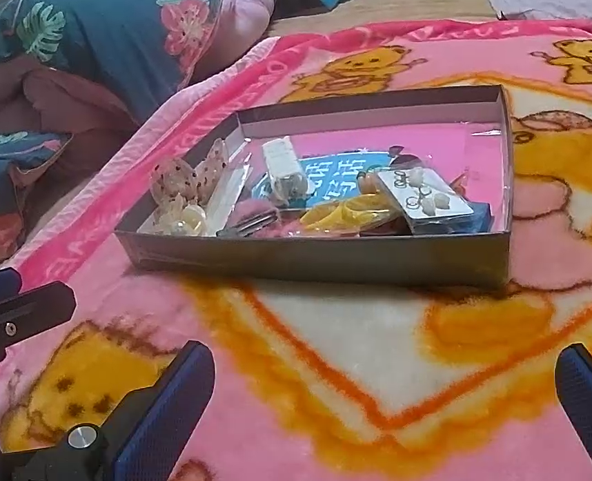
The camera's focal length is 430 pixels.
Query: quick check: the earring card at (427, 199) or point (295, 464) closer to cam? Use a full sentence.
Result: Comparing how far the earring card at (427, 199) and point (295, 464) are from the camera, the nearer is point (295, 464).
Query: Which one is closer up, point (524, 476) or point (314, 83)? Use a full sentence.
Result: Out of point (524, 476) and point (314, 83), closest to the camera is point (524, 476).
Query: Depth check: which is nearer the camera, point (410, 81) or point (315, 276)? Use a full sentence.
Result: Measured from the camera, the closer of point (410, 81) and point (315, 276) is point (315, 276).
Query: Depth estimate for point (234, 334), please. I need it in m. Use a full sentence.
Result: Point (234, 334) has a depth from the camera of 0.253 m.
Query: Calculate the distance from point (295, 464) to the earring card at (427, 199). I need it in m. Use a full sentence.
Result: The 3D distance between point (295, 464) and the earring card at (427, 199) comes to 0.160 m.
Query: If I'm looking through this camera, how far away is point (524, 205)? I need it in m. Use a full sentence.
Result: Point (524, 205) sits 0.269 m from the camera.
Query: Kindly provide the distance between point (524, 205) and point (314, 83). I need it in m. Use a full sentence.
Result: The estimated distance from point (314, 83) to point (524, 205) is 0.415 m.
